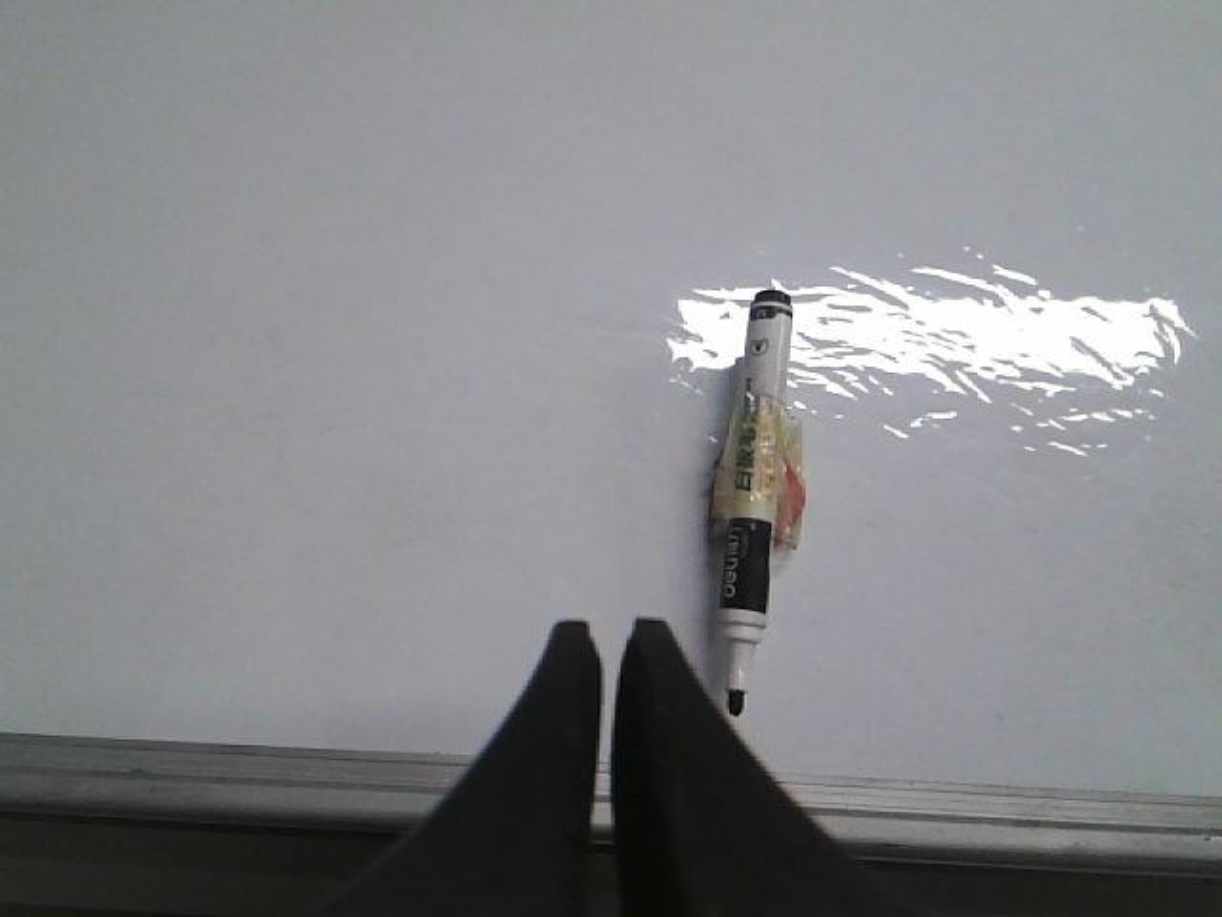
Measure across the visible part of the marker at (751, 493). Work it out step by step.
Real span ≈ 13.5 cm
Opposite edges: (739, 713), (762, 292)
Span in pixels = sqrt((762 - 739)^2 + (713 - 292)^2) = 422 px
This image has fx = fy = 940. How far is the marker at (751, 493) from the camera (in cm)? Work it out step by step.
Depth = focal length * real span / span in pixels = 940 * 13.5 / 422 = 30.1 cm
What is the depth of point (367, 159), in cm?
36.1
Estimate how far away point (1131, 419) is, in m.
0.333
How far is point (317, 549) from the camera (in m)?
0.307
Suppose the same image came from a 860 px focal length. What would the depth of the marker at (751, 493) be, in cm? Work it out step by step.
Depth = focal length * real span / span in pixels = 860 * 13.5 / 422 = 27.5 cm
